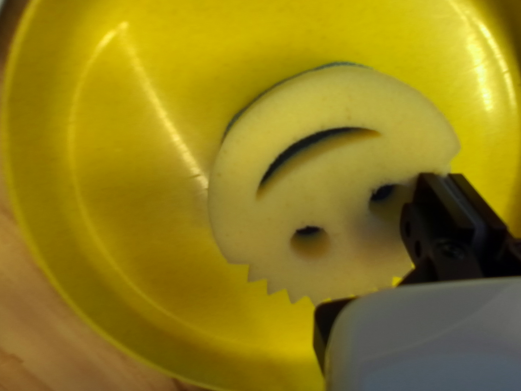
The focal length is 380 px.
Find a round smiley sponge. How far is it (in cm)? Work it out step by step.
Pixel: (332, 143)
Endpoints: (283, 288), (371, 68)
Span in pixels = √((371 − 283)² + (288 − 68)²) = 237 px
Actual span ≈ 9.7 cm
Depth = focal length × actual span / span in pixels = 380 × 9.7 / 237 = 15.6 cm
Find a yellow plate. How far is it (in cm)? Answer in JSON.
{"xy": [136, 72], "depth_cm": 16.2}
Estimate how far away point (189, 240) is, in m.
0.199
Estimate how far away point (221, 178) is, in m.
0.144
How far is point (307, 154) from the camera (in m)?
0.146
